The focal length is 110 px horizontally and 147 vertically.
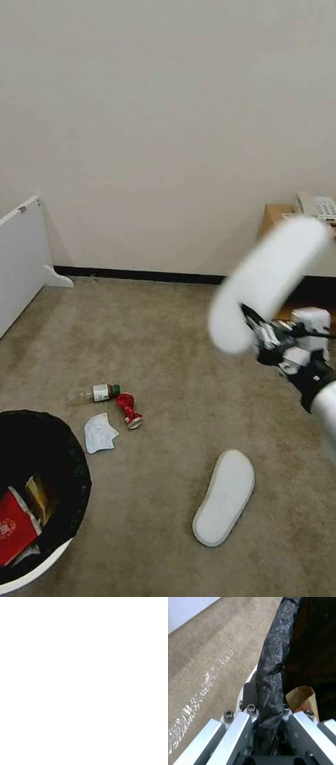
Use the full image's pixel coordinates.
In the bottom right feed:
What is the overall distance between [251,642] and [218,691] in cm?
31.0

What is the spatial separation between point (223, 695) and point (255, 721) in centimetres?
41.2

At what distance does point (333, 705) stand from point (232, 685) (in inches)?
15.26

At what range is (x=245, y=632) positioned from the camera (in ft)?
2.26

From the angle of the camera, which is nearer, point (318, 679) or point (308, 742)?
point (308, 742)

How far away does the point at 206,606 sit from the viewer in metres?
0.63

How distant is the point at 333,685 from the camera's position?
0.21 metres

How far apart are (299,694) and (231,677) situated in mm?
348

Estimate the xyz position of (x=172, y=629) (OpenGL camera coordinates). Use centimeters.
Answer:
(-35.5, 17.4, -50.1)

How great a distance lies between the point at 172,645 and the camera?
0.50 meters

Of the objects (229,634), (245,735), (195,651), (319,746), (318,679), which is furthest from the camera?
(229,634)

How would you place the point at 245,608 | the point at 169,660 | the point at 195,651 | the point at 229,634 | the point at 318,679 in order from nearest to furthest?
the point at 318,679 < the point at 169,660 < the point at 195,651 < the point at 229,634 < the point at 245,608

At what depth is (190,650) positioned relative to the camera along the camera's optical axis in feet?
1.70

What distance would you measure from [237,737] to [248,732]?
0.054 feet

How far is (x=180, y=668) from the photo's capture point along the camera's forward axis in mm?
468

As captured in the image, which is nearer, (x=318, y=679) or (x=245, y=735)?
(x=245, y=735)

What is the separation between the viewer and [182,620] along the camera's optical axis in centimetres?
52.8

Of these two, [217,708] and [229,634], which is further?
[229,634]

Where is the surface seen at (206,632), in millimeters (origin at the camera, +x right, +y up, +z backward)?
(-238, 192, -592)

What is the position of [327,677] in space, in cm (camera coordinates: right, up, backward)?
(14.1, 0.5, -21.5)

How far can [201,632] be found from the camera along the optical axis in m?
0.58

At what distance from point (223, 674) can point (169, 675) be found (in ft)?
0.69

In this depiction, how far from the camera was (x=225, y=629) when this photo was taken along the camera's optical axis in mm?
646
